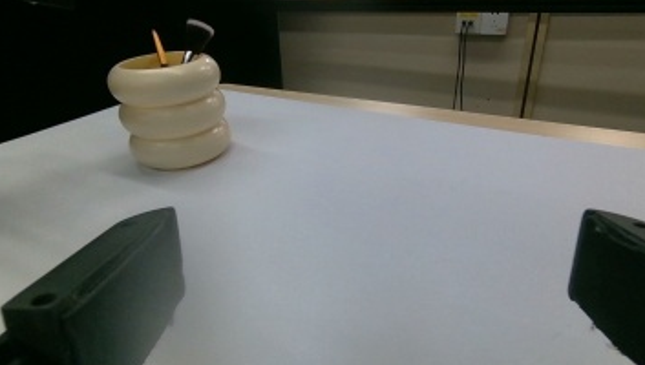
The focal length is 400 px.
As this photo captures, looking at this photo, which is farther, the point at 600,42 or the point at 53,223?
the point at 600,42

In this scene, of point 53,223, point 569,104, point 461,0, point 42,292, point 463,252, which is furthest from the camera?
point 569,104

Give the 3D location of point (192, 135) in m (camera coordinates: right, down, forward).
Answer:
(-0.125, -0.045, 0.392)

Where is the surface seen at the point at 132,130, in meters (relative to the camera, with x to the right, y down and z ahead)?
(-0.180, -0.049, 0.386)

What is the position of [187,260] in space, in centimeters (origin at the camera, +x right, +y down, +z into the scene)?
(-9.3, 5.4, 27.5)

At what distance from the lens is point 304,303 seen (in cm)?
23.1

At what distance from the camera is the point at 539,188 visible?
0.320 metres

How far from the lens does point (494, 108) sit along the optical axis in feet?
4.868

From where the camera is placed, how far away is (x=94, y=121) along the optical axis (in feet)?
1.854

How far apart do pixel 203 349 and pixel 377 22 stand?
1550 millimetres

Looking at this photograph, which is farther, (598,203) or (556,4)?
(556,4)

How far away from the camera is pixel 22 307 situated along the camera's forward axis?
5.4 centimetres

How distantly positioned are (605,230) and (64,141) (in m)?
0.568

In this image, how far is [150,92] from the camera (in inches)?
14.06

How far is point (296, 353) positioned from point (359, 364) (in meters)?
0.032

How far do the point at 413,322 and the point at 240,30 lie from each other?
4.448 ft

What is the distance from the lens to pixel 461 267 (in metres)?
0.245

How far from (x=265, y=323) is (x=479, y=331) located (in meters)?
0.115

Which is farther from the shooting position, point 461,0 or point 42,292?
point 461,0

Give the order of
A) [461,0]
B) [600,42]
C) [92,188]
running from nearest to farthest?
[92,188] → [461,0] → [600,42]

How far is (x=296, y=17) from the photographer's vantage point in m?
1.715

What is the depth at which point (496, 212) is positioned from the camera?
0.969 feet

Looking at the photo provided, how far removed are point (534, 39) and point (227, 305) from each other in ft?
4.767
